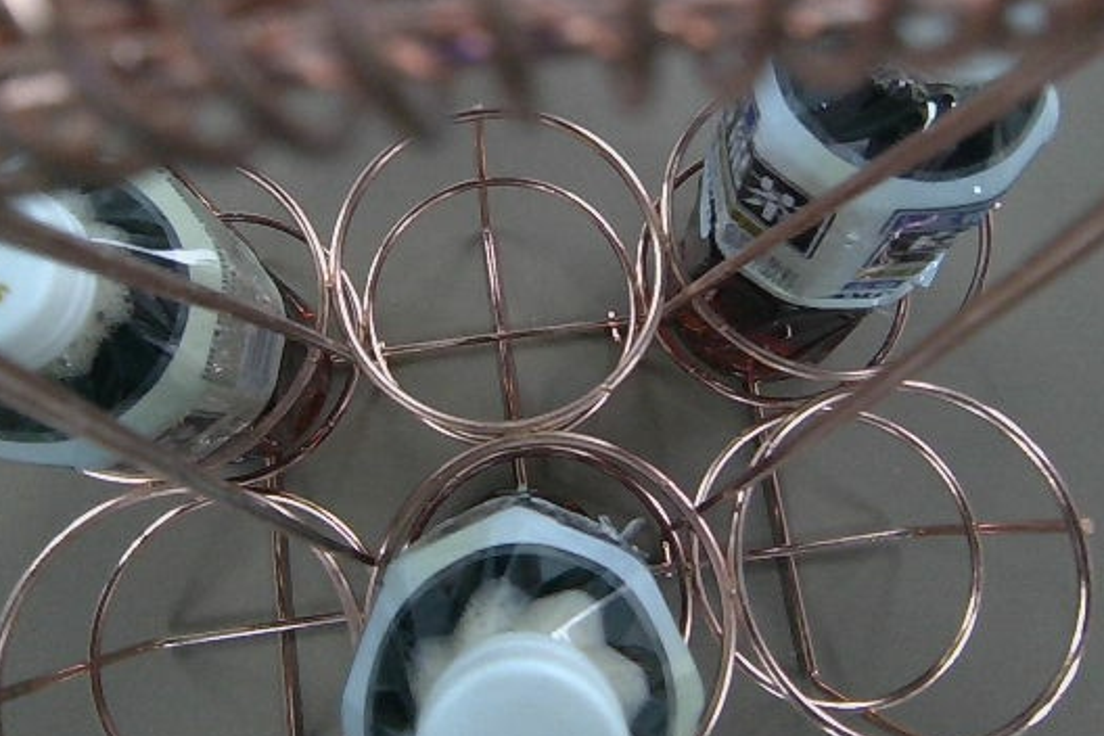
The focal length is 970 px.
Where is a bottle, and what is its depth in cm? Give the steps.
Location: (578, 617)
Edges: (369, 622), (672, 622)
Size in the image = 672 - 369 = 303 px
Actual size ~ 5.3 cm
Distance from the camera = focal length * actual size / size in the image = 970 * 5.3 / 303 = 17.0 cm
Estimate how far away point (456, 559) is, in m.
0.169
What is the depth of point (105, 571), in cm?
33.4
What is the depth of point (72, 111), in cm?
10.9
